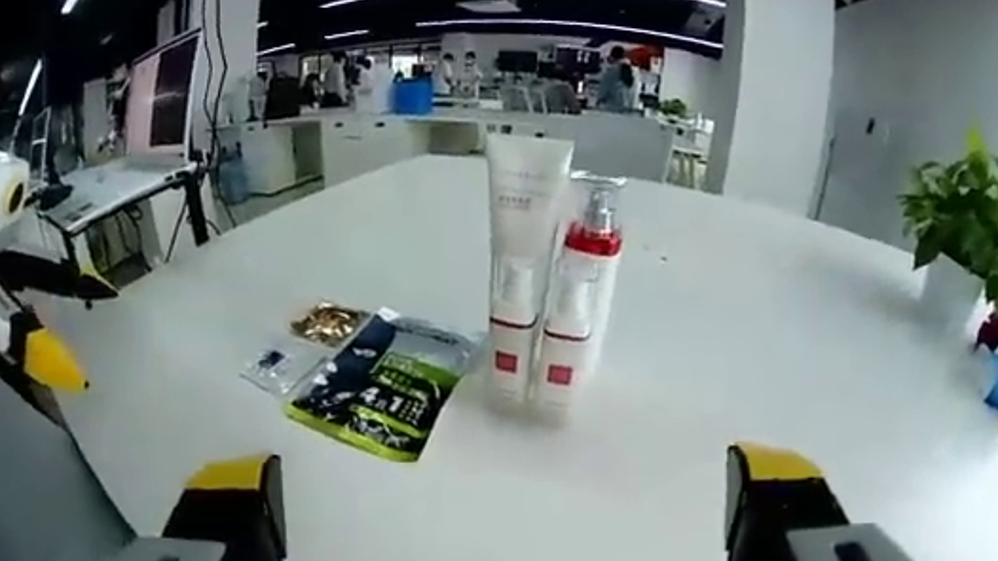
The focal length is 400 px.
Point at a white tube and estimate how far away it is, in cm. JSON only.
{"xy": [522, 266], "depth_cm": 24.0}
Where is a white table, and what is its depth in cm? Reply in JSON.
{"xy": [754, 376], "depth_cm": 32.2}
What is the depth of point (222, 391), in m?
0.270
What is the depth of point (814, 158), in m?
1.990
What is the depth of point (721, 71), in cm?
229.2
